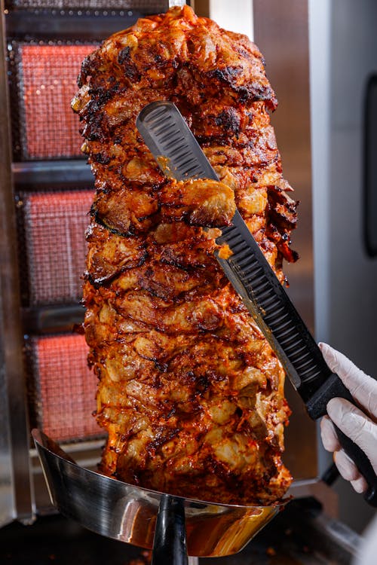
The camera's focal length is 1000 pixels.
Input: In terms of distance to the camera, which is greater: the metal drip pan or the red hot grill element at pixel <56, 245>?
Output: The red hot grill element
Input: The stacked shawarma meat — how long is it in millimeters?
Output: 424 mm
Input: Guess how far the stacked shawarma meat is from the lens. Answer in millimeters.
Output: 864 mm
